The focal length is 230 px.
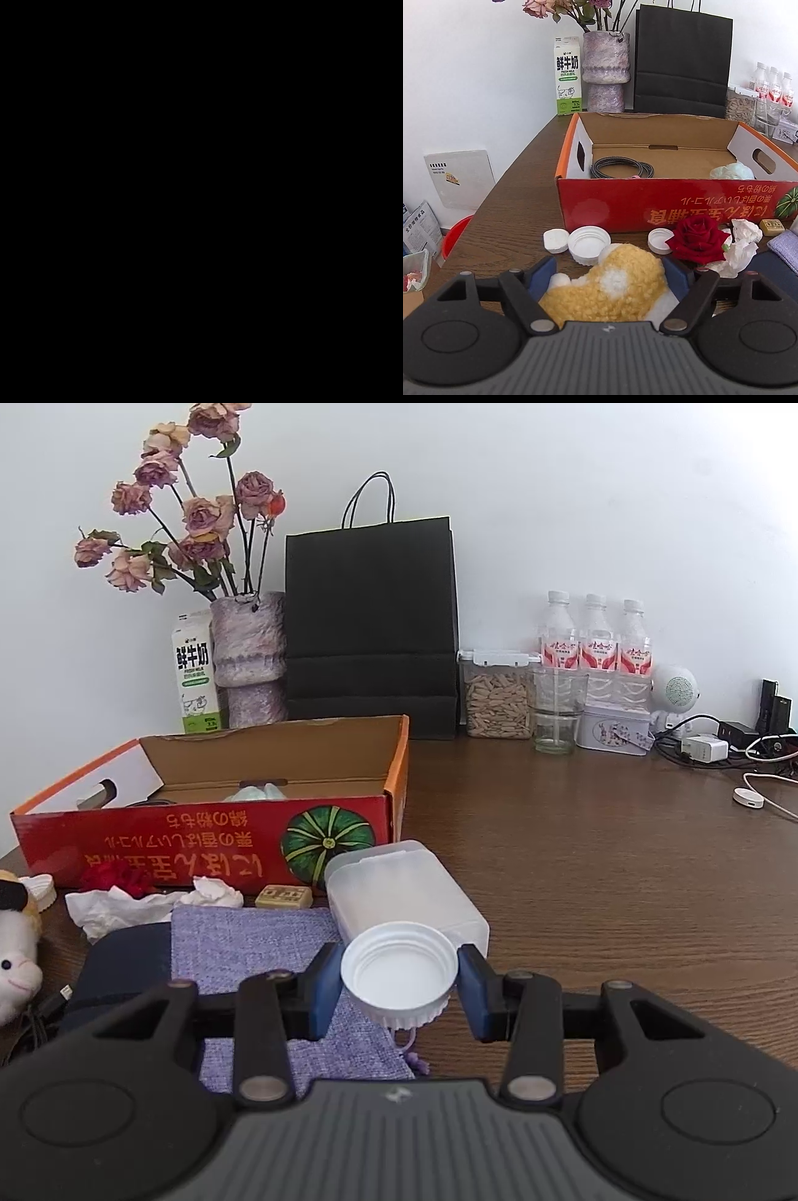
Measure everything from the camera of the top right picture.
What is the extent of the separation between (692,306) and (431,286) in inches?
9.90

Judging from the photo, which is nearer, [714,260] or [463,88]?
[714,260]

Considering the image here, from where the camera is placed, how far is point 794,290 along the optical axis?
5.22 inches

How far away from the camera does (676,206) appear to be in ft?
0.714

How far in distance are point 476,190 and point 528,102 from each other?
518 mm

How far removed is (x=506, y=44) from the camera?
0.583 meters

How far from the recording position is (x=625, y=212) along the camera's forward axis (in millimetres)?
223

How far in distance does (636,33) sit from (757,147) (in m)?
0.432

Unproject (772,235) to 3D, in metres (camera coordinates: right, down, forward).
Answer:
(0.213, 0.046, 0.220)

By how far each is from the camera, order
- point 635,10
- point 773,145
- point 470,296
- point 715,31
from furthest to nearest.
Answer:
1. point 635,10
2. point 715,31
3. point 773,145
4. point 470,296

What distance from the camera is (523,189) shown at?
1.054 ft

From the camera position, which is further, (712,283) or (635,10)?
(635,10)

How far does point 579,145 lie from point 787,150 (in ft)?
1.931

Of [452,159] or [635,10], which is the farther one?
[452,159]

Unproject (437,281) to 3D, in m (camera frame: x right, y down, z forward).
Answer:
(-0.178, 0.089, 0.187)

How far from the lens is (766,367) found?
0.032m

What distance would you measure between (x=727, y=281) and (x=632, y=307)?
0.174 feet

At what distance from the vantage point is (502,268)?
0.207 metres

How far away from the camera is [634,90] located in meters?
0.576

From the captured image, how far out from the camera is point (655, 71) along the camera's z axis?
516mm

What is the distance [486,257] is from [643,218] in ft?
0.573

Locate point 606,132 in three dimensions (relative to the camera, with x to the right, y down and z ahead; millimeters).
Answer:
(10, -119, 405)

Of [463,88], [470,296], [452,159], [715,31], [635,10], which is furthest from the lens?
[452,159]
